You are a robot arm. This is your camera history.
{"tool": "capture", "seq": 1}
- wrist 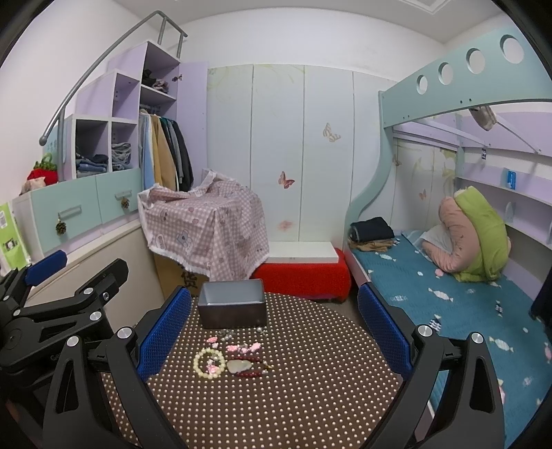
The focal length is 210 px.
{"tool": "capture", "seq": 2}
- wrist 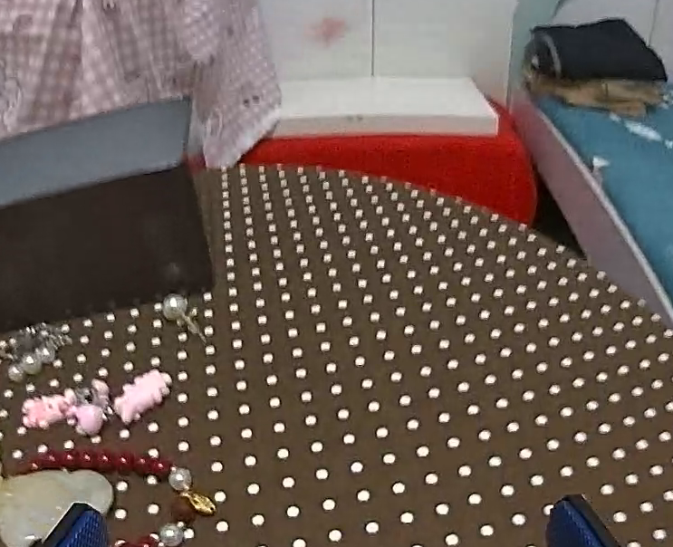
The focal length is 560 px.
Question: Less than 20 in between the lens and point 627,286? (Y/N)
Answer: N

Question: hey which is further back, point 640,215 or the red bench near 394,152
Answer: the red bench near 394,152

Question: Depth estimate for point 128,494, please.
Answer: around 6.8 in

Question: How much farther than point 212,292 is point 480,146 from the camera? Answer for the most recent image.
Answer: around 38.2 in

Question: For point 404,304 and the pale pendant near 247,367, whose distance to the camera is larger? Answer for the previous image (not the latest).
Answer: point 404,304

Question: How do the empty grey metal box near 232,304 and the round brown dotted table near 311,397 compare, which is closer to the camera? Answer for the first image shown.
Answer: the round brown dotted table

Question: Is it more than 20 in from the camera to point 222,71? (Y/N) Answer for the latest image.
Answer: Y

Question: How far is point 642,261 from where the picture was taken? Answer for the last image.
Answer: around 31.1 in

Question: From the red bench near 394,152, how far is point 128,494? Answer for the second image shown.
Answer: around 45.1 in

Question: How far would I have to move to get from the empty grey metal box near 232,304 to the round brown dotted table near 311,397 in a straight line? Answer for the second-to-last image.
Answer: around 9.2 in

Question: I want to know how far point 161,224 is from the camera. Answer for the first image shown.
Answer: around 38.9 in

